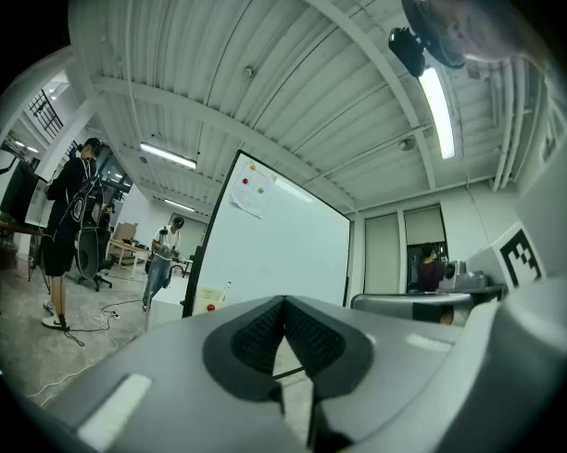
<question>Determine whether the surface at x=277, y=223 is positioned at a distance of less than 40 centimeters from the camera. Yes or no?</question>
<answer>No.</answer>
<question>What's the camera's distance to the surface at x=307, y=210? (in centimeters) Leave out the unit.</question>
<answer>94.2</answer>
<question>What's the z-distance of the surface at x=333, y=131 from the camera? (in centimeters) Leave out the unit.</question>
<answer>148.4</answer>
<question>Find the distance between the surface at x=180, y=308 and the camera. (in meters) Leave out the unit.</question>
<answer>0.981</answer>
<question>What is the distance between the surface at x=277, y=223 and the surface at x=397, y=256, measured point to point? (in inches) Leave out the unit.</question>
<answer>102.4</answer>
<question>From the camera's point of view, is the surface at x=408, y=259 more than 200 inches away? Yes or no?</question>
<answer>No.</answer>
